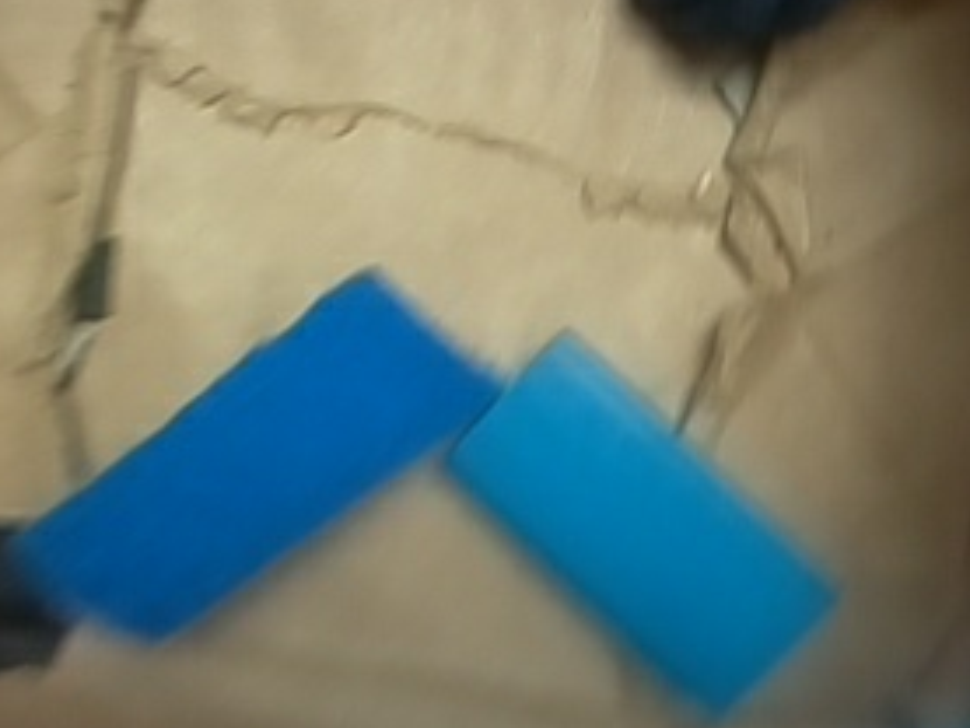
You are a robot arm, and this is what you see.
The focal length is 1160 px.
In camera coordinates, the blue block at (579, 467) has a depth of 19 centimetres.
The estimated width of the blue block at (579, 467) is 3 centimetres.
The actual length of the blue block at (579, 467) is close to 6 centimetres.
